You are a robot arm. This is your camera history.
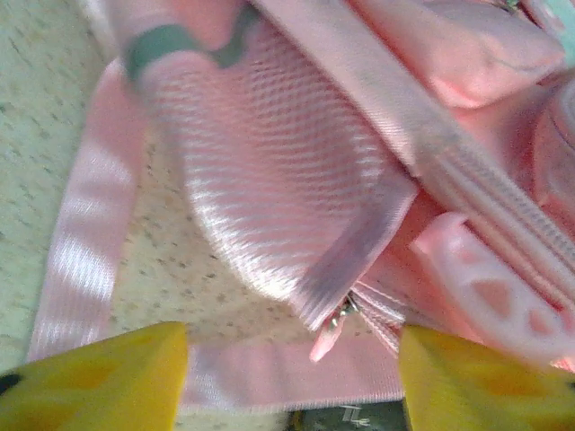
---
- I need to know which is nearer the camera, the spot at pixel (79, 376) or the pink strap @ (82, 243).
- The spot at pixel (79, 376), by the look of it.
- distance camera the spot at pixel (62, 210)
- It's roughly 14.3 centimeters from the lens.
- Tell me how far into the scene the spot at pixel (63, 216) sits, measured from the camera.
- 14.3 centimeters.
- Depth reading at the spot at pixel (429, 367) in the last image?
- I'd estimate 7.3 centimeters.
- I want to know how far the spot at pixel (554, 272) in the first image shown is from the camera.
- I'd say 7.7 centimeters.
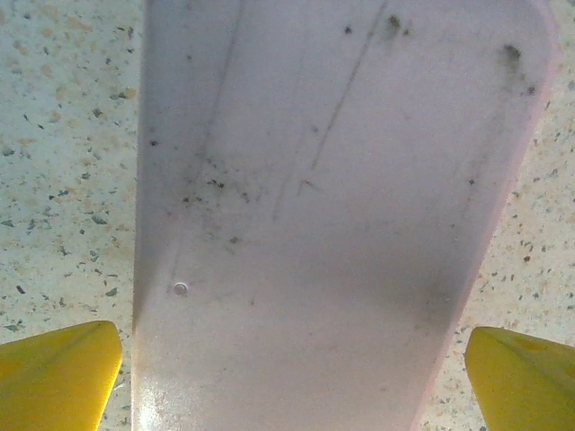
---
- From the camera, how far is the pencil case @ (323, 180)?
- 9.4 centimeters, roughly.
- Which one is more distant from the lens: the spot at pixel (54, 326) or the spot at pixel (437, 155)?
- It would be the spot at pixel (54, 326).
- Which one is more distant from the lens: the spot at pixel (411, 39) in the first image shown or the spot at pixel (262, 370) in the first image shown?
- the spot at pixel (262, 370) in the first image shown
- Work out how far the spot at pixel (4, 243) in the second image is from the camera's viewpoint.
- Its depth is about 10.7 centimeters.
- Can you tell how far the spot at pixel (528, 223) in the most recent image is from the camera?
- Maybe 12.0 centimeters.
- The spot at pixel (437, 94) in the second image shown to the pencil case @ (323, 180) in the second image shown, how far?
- I'd say 3.7 centimeters.
